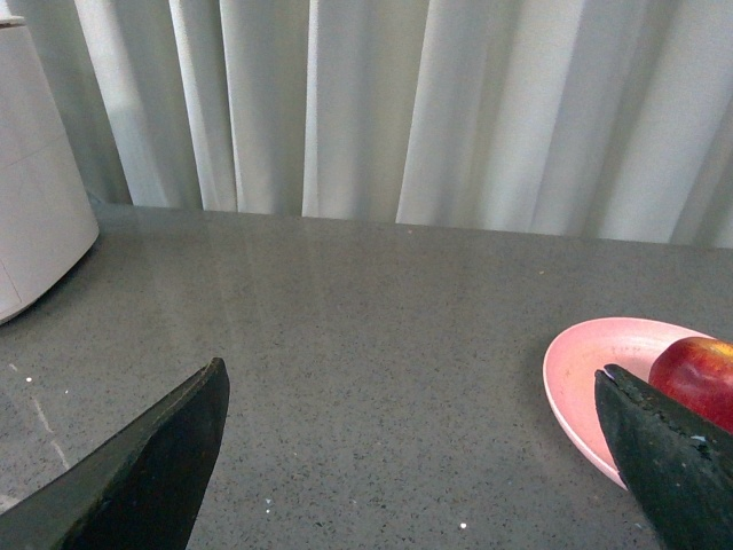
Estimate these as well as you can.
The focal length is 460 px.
What is the distance between the camera and the spot at pixel <428, 320>? A rough figure will do.

20 inches.

distance camera the spot at pixel <543, 446>
A rough figure will do.

15 inches.

What depth does the camera see the spot at pixel <711, 485> at? A rough figure will do.

3 inches.

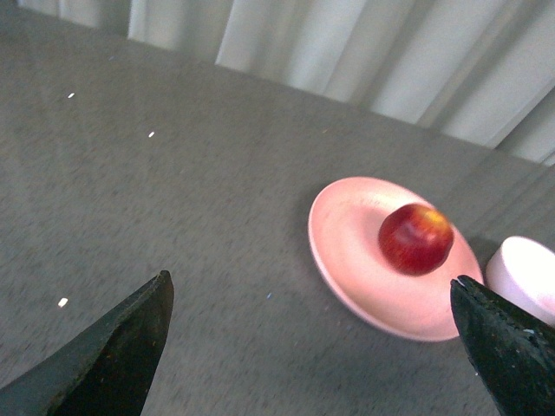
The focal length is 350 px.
What is the distance between the camera and the spot at pixel <517, 175>? A rough figure will do.

26 inches.

distance camera the spot at pixel <281, 194>
A rough figure will do.

17 inches.

What depth does the camera see the spot at pixel <490, 108> at? A rough figure will do.

26 inches.

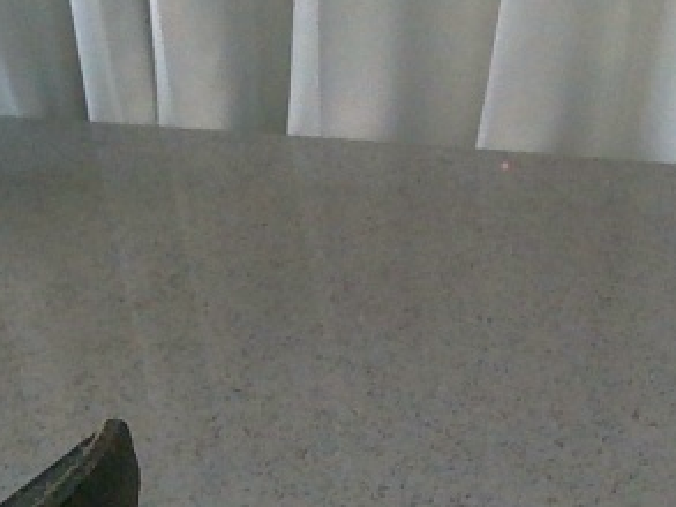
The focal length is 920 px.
What is the distance between the camera and the spot at pixel <552, 339>? A rough figure will do.

20 inches.

distance camera the spot at pixel <554, 360>
A rough figure will do.

20 inches.

What depth does the camera see the spot at pixel <164, 28> at? A rough figure will do.

29 inches.

